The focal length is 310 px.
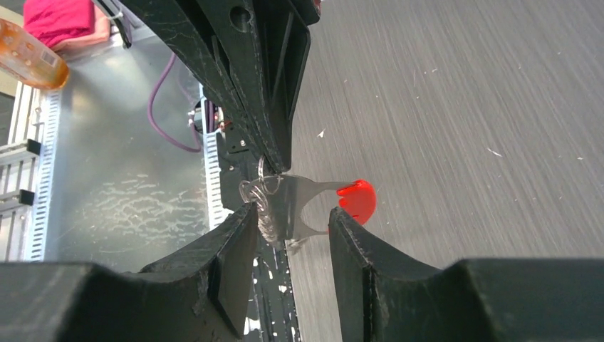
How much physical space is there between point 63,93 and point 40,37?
154 millimetres

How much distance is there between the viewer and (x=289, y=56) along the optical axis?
0.169 m

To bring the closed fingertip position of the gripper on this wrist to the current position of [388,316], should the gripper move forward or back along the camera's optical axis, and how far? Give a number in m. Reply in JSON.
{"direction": "back", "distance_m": 0.091}

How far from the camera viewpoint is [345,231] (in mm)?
106

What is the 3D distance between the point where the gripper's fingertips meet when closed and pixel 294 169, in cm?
41.1

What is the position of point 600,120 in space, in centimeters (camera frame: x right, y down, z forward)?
(49.5, -9.0, 49.9)

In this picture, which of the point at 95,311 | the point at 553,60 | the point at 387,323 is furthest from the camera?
the point at 553,60

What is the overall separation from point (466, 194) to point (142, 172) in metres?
0.591

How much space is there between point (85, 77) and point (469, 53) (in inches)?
32.80

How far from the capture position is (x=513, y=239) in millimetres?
464

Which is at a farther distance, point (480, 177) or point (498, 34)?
point (498, 34)

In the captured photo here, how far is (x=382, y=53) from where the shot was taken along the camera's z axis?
606 mm

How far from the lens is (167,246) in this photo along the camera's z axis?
546mm

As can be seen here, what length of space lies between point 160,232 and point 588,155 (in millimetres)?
728

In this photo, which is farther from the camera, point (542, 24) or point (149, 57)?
point (149, 57)

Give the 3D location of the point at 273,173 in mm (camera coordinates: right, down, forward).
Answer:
(-15, -1, 180)

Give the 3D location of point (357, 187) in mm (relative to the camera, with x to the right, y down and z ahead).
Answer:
(39, 8, 201)

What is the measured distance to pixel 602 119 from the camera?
499 mm

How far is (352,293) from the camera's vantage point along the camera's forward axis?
0.283 ft

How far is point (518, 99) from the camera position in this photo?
0.533 m

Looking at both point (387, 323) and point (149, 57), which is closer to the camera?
point (387, 323)

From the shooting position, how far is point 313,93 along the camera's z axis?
0.602 meters

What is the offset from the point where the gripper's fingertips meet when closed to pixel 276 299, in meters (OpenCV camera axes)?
(-0.031, 0.181, 0.341)

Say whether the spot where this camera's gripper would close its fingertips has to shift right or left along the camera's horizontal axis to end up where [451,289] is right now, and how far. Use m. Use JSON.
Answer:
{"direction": "right", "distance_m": 0.022}

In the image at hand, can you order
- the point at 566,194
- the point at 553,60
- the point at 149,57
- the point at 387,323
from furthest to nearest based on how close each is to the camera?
the point at 149,57 → the point at 553,60 → the point at 566,194 → the point at 387,323

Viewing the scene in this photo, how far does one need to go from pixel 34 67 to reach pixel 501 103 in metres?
0.927

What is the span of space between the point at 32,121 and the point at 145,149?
0.314m
